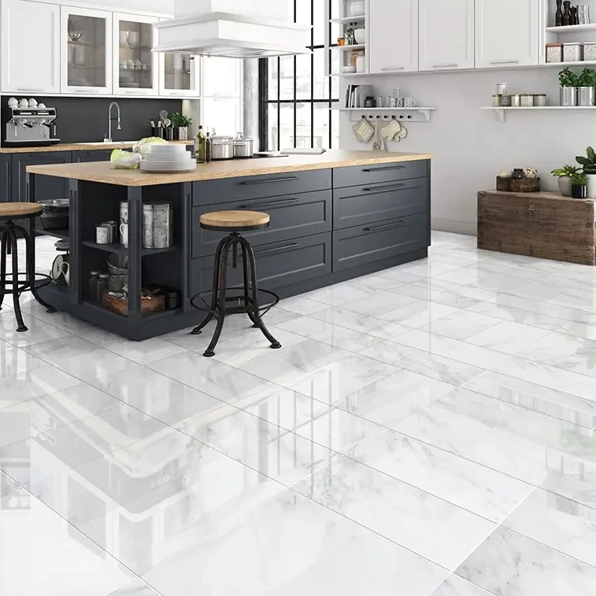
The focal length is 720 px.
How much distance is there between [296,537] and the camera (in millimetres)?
2024

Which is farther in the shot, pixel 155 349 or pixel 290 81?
pixel 290 81

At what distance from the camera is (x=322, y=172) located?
4.77m

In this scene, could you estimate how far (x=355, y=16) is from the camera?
24.0ft

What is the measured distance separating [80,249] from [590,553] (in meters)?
3.05

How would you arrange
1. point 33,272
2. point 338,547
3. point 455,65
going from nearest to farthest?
point 338,547
point 33,272
point 455,65

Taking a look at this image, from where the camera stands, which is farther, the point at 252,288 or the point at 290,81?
the point at 290,81

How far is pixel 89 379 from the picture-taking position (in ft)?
10.6

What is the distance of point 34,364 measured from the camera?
3.43m

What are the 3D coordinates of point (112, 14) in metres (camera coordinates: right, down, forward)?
(-1.90, -2.90, 7.41)

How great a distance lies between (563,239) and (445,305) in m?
1.76

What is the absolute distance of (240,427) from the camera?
275cm

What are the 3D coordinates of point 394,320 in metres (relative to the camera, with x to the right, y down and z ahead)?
(0.56, 0.13, 4.20)

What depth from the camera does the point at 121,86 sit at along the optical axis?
25.0 ft

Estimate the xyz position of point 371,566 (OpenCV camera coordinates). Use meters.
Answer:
(0.19, 0.70, 1.89)

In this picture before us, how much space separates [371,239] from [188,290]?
1.80 meters

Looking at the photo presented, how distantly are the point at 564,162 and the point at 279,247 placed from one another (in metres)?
3.08

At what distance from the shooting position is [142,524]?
209 centimetres

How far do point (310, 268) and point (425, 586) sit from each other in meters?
3.15

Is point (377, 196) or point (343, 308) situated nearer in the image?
point (343, 308)

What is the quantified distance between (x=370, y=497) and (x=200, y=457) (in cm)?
62

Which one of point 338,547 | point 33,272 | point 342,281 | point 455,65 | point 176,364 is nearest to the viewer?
point 338,547

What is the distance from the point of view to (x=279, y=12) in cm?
529
